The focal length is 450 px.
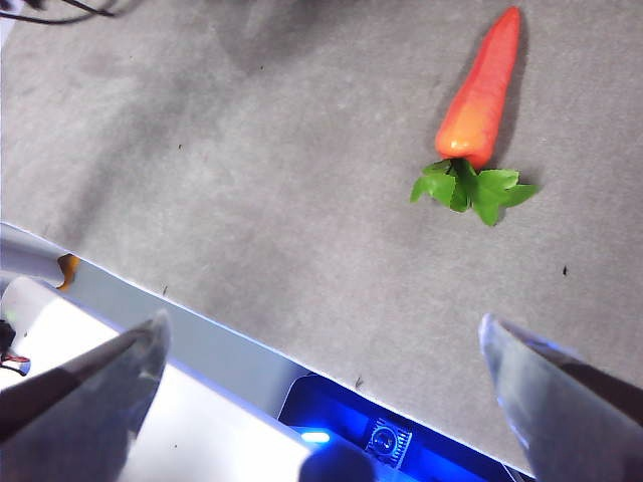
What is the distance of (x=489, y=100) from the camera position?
0.323 metres

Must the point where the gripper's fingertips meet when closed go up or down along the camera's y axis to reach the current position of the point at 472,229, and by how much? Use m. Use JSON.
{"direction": "up", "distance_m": 0.034}

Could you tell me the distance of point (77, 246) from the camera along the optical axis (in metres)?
0.522

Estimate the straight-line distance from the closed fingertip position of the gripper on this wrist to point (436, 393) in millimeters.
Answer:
213

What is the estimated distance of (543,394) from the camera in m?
0.103

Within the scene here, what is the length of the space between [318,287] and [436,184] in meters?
0.132

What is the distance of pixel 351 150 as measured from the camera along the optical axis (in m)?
0.402

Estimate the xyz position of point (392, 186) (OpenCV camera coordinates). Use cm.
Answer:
(5.2, -4.4, 37.5)

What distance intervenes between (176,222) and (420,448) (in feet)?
2.132

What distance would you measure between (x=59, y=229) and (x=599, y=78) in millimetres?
570

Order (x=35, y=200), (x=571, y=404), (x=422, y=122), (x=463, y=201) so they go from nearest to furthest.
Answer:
(x=571, y=404), (x=463, y=201), (x=422, y=122), (x=35, y=200)

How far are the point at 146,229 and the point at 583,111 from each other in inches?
16.38

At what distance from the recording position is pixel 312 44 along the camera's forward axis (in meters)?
0.458

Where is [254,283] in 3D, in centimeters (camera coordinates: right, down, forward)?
(-6.7, 4.0, 40.6)

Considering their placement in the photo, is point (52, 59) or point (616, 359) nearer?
point (616, 359)

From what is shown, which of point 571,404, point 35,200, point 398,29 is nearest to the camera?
point 571,404

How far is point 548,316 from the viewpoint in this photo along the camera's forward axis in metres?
0.300

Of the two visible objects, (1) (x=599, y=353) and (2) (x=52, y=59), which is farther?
(2) (x=52, y=59)

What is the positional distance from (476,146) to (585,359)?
15.5cm

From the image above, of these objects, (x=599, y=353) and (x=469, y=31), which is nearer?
(x=599, y=353)

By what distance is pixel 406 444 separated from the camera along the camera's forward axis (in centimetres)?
86.0

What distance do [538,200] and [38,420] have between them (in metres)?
0.321

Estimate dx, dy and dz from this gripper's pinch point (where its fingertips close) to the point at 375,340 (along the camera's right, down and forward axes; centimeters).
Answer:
(3.5, 5.1, 21.1)

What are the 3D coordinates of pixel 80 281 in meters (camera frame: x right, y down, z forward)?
(-0.909, 0.154, 1.665)

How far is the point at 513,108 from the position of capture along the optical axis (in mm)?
350

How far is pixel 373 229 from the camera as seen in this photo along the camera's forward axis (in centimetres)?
37.2

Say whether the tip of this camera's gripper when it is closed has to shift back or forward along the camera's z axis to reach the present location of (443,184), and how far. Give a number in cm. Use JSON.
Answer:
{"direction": "forward", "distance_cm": 17.3}
